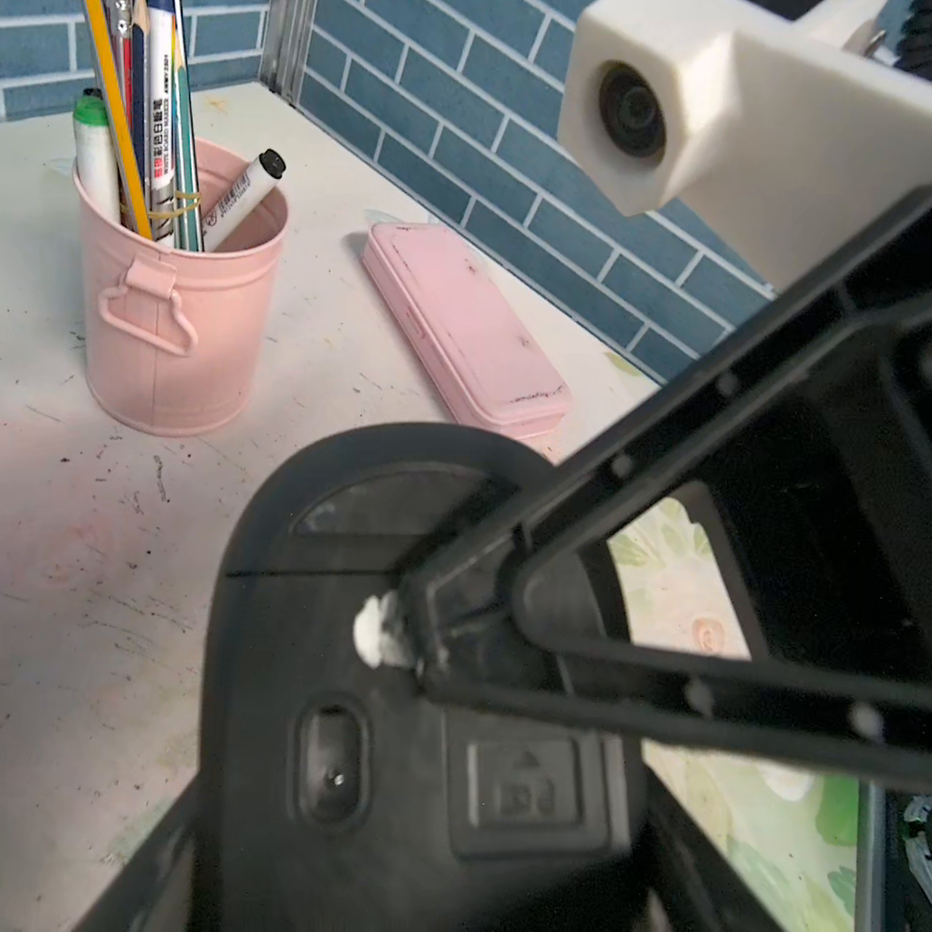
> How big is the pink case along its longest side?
19.9 cm
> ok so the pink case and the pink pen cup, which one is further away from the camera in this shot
the pink case
